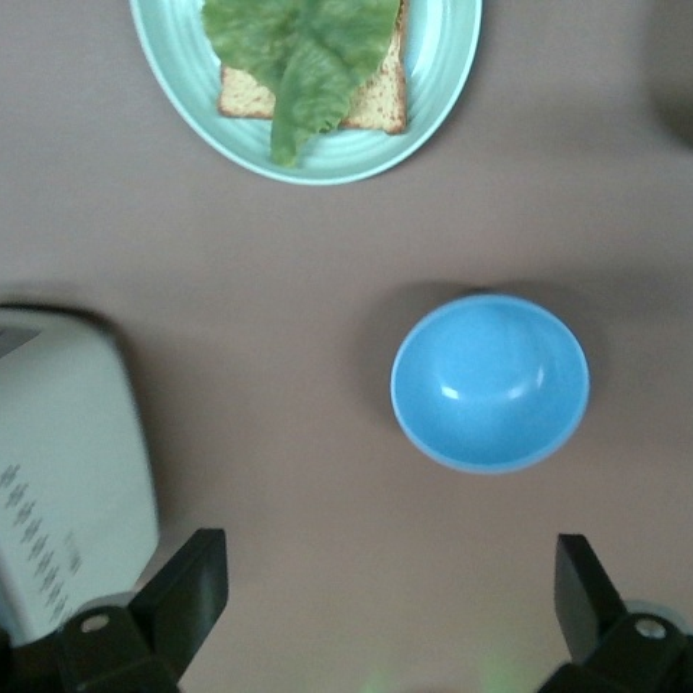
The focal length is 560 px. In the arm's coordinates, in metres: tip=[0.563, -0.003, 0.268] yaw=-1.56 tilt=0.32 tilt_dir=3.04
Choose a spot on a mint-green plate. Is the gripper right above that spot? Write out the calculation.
Mint-green plate: pixel (443, 29)
Spot straight below the gripper: (422, 317)
Offset right in the picture: about 0.016 m
Offset up in the picture: about 0.169 m
Picture right, in the arm's axes = (cos(yaw), sin(yaw)) = (cos(-1.56), sin(-1.56)) = (0.011, -1.000)
Picture up, in the arm's axes = (-sin(yaw), cos(yaw)) = (1.000, 0.011)
Move = offset right * picture right + offset up * picture up = 0.016 * (0.011, -1.000) + 0.169 * (1.000, 0.011) = (0.169, -0.014) m
Target = tip + move = (0.563, -0.003) + (0.169, -0.014) = (0.732, -0.017) m
Length of the move = sqrt(0.169^2 + (-0.014)^2) = 0.170 m
Lined up (within 0.02 m)? 0.170 >= 0.02, so no
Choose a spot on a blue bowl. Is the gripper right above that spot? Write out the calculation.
Blue bowl: pixel (488, 374)
Spot straight below the gripper: (422, 317)
Offset right in the picture: about 0.047 m
Offset up in the picture: about -0.064 m
Picture right, in the arm's axes = (cos(yaw), sin(yaw)) = (cos(-1.56), sin(-1.56)) = (0.011, -1.000)
Picture up, in the arm's axes = (-sin(yaw), cos(yaw)) = (1.000, 0.011)
Move = offset right * picture right + offset up * picture up = 0.047 * (0.011, -1.000) + (-0.064) * (1.000, 0.011) = (-0.063, -0.048) m
Target = tip + move = (0.563, -0.003) + (-0.063, -0.048) = (0.500, -0.051) m
Length of the move = sqrt((-0.063)^2 + (-0.048)^2) = 0.079 m
Lined up (within 0.02 m)? 0.079 >= 0.02, so no
